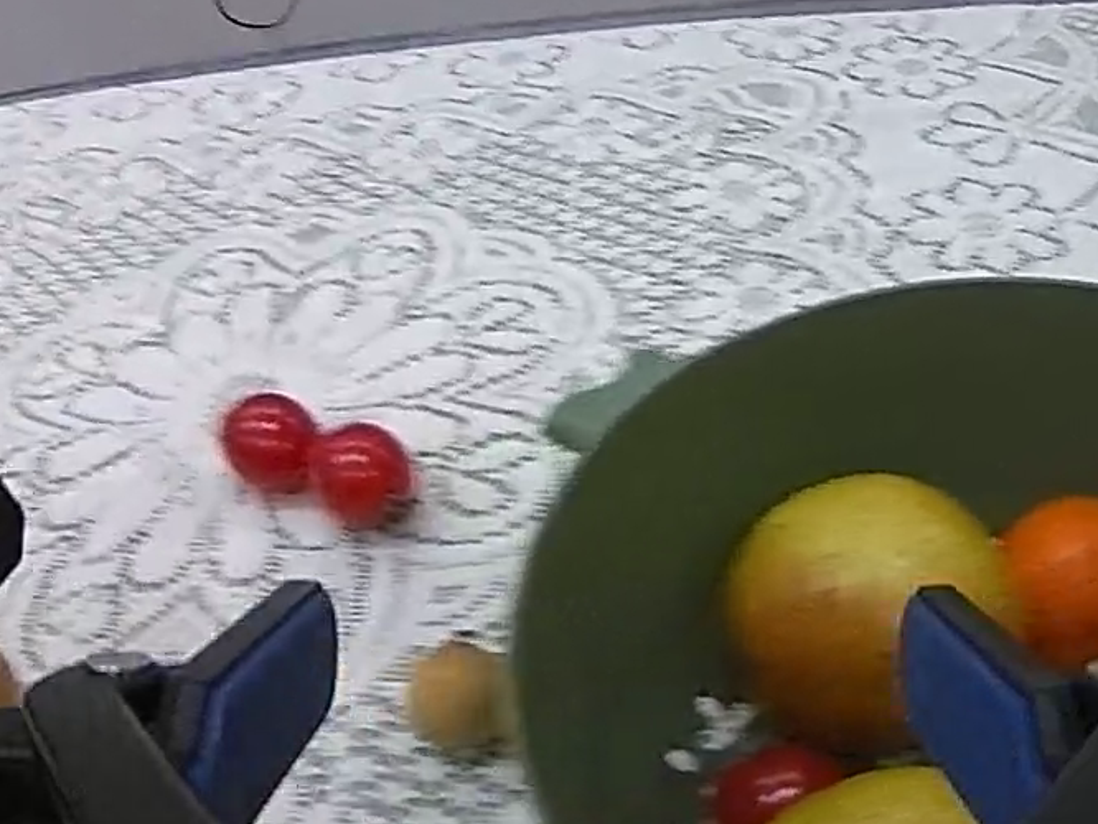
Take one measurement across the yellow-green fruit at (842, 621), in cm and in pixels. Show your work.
Physical span ≈ 6.1 cm
Opposite edges: (762, 705), (957, 501)
Span in the image = sqrt((957 - 762)^2 + (705 - 501)^2) = 282 px
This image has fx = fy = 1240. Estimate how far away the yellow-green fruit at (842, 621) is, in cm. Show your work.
Distance = focal length * physical span / span in the image = 1240 * 6.1 / 282 = 26.8 cm
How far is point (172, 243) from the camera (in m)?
0.51
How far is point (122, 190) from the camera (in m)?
0.56
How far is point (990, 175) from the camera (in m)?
0.48
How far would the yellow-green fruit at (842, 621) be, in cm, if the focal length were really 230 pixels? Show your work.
Distance = focal length * physical span / span in the image = 230 * 6.1 / 282 = 5.0 cm
